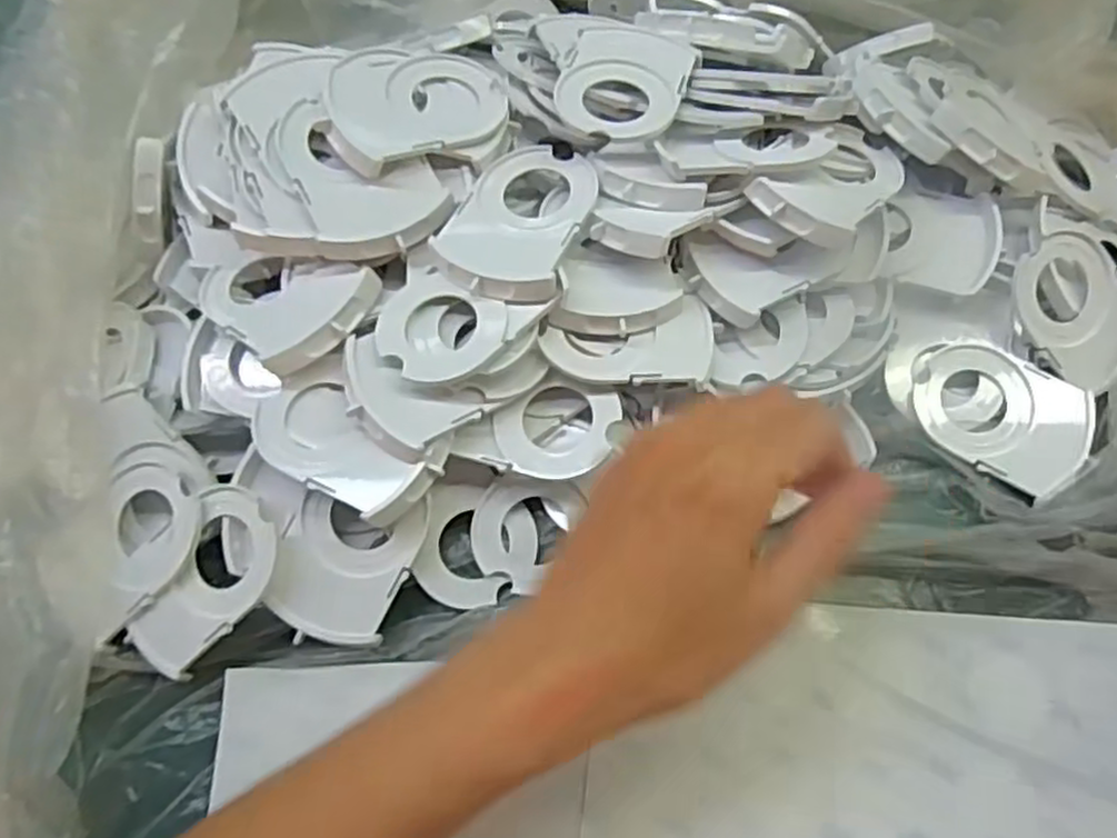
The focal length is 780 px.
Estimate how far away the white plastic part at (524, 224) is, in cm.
33.5
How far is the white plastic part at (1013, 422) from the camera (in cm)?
34.6
